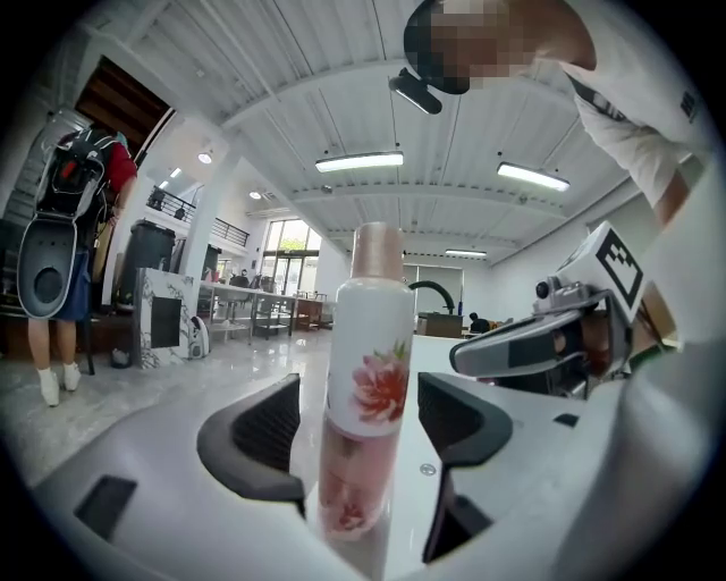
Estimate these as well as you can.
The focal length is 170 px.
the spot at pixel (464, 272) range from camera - 5.16 m
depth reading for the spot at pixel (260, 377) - 1.39 m
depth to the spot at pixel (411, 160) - 2.22 m
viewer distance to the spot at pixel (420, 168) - 2.35 m
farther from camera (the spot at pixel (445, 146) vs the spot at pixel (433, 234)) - The spot at pixel (433, 234)
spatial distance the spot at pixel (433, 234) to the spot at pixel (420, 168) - 2.52 m
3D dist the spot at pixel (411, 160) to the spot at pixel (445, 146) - 0.56 m
